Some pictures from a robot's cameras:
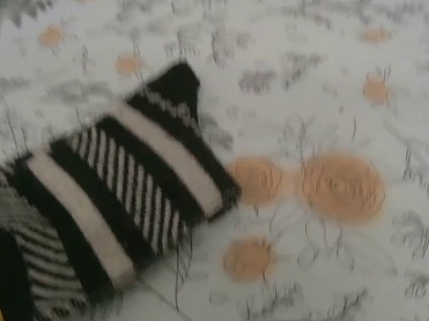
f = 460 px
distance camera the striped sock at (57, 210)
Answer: 19.4 cm
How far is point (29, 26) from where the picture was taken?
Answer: 29.0 cm
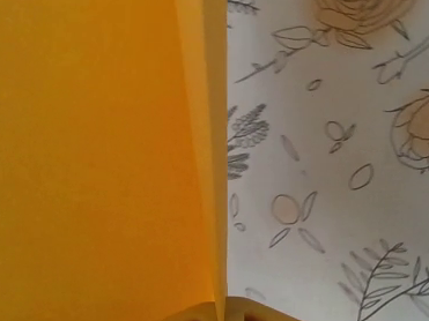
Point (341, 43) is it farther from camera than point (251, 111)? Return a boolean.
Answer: false
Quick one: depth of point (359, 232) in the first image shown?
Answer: 19.7 cm
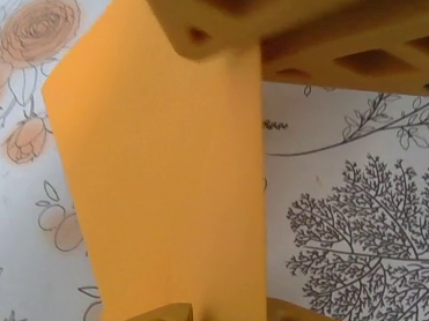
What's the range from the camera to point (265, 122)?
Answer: 15.1 cm
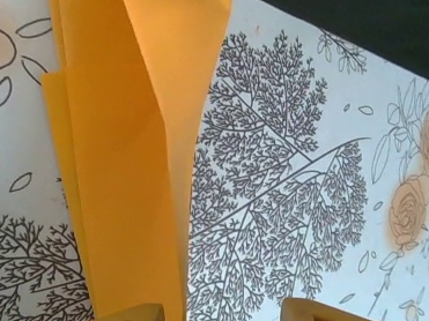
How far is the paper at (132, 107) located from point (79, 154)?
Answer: 1.6 cm
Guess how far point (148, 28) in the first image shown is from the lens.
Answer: 28.3 cm
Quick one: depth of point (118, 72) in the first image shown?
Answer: 26.2 cm
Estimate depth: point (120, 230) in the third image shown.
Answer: 13.3 cm
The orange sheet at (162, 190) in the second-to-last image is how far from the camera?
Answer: 11.7 cm
